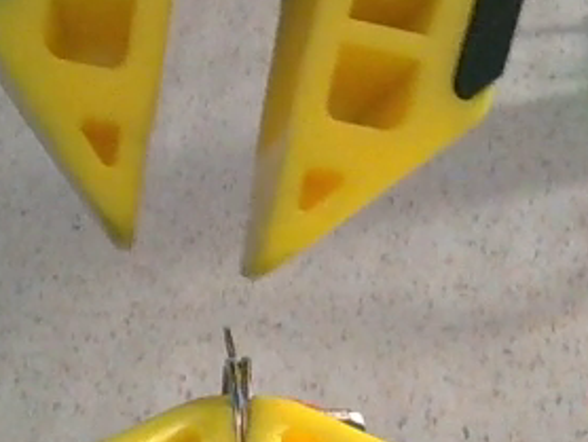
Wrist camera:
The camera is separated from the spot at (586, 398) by 399 millimeters.
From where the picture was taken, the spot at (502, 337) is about 420 millimeters away.
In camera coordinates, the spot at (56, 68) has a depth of 98 millimeters.
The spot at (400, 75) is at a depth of 107 millimeters.
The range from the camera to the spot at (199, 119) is 525 millimeters.
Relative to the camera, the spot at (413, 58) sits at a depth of 104 millimeters.
